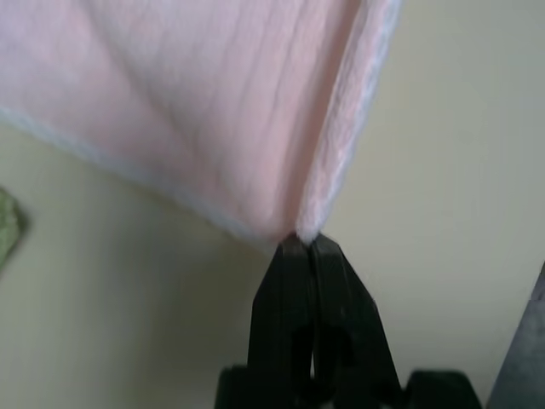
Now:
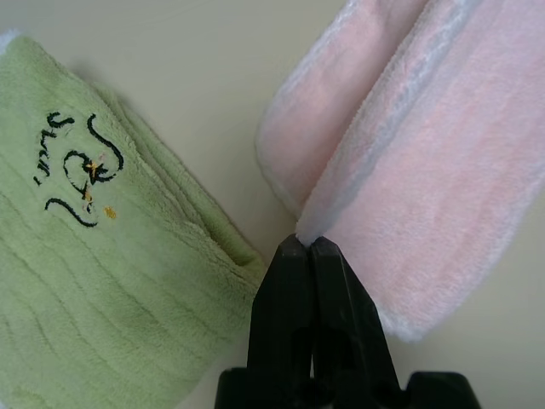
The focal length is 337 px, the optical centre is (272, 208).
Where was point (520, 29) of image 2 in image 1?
out of view
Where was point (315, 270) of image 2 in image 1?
on the gripper
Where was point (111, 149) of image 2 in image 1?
out of view
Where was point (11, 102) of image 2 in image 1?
out of view
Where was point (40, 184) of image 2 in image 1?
out of view
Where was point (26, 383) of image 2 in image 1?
out of view
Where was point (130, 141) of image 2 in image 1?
out of view
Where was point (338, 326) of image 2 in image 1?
on the gripper
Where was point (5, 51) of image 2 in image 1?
out of view
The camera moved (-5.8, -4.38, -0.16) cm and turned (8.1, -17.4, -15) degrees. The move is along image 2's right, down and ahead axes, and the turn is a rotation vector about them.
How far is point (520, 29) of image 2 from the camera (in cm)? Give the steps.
Match in image 1: out of view, so can't triangulate
Depth by eye ≈ 14.2 cm
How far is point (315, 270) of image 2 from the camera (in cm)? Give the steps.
Match in image 1: it moves with the camera, so can't triangulate
Depth by eye ≈ 9.1 cm
